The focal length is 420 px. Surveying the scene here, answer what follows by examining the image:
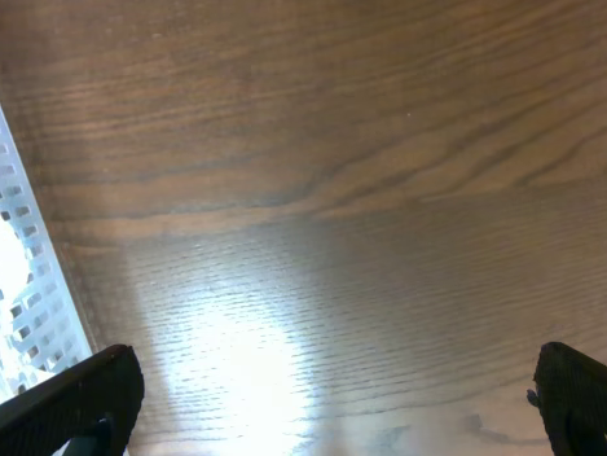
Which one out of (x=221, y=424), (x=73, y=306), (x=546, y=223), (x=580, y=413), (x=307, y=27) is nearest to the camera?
(x=580, y=413)

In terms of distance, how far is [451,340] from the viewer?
31.4 cm

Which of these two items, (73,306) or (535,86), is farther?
(73,306)

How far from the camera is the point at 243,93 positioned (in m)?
0.276

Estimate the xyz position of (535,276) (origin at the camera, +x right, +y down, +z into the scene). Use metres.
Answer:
(0.172, 0.036, 0.300)

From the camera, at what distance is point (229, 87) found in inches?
10.86

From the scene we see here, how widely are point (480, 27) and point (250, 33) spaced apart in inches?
5.82

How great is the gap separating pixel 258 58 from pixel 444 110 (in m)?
0.127

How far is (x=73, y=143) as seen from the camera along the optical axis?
11.34 inches

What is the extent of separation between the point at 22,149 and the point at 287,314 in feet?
0.695

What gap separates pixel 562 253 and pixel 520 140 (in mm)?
90

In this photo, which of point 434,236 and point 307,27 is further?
point 434,236

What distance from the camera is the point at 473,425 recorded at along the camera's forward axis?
0.332 m

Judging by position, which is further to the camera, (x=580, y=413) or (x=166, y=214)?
(x=166, y=214)

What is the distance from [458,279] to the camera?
0.992 feet

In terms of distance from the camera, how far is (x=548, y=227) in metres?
0.291

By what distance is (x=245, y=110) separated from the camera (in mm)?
279

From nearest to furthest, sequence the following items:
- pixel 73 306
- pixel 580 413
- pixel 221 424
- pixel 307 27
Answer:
pixel 580 413 → pixel 307 27 → pixel 73 306 → pixel 221 424

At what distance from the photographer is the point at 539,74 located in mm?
267

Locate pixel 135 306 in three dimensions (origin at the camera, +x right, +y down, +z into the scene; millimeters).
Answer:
(-122, 57, 315)

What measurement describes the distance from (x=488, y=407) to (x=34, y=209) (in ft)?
1.205

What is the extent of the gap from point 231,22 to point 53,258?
0.202m

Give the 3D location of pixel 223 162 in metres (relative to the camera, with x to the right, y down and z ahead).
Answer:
(-0.054, -0.044, 0.288)
